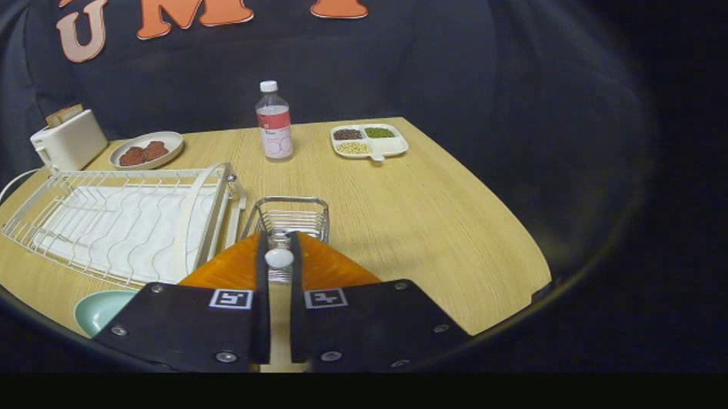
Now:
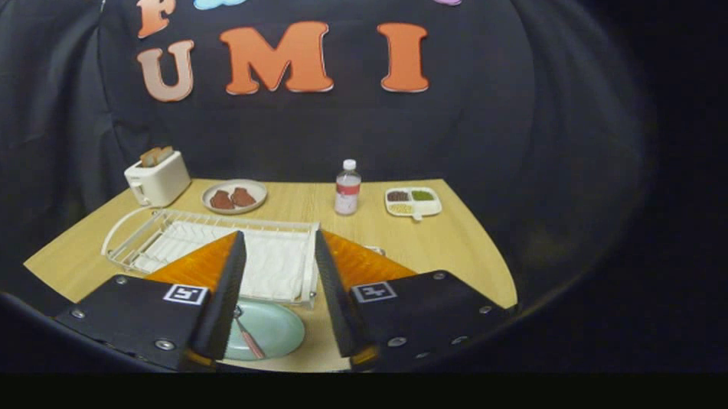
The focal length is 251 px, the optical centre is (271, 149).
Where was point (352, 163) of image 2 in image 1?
[272, 84]
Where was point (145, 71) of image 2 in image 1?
[62, 36]
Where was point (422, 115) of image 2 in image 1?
[364, 43]
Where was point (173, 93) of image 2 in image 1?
[87, 51]
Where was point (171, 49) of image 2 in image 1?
[86, 9]
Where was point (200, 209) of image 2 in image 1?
[104, 169]
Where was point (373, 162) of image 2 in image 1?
[311, 98]
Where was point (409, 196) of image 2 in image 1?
[362, 133]
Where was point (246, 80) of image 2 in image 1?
[157, 23]
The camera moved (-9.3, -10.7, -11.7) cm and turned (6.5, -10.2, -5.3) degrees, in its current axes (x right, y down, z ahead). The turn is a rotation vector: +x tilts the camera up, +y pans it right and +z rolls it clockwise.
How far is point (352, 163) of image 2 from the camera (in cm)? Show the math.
Same point in image 1: (272, 84)
Lens distortion: too large to triangulate
Depth by eye ≈ 55.2 cm
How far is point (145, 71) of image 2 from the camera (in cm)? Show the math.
Same point in image 1: (62, 36)
Lens distortion: too large to triangulate
Depth by eye ≈ 86.2 cm
